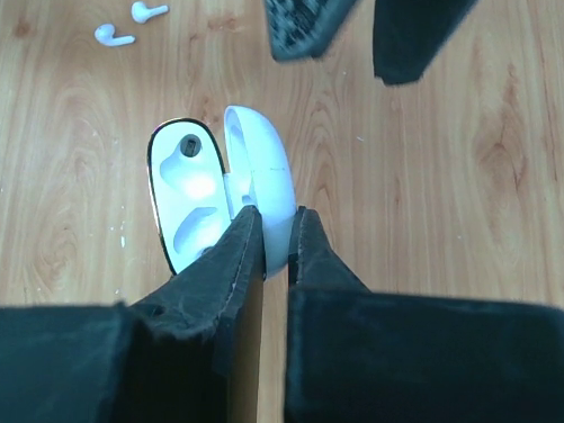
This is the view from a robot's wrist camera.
Which is closest to the pincers, the white earbud at (105, 32) or the charging case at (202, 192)?
the charging case

